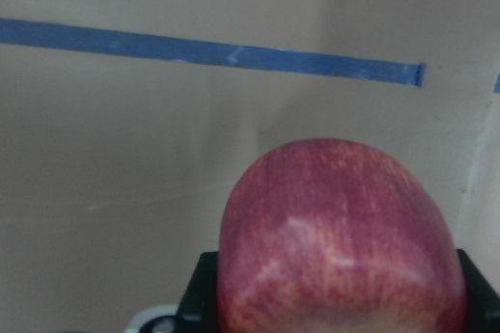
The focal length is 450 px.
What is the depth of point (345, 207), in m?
0.12
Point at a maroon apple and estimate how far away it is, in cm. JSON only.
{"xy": [337, 248], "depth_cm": 11.1}
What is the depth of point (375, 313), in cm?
11.2
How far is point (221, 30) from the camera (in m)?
0.19
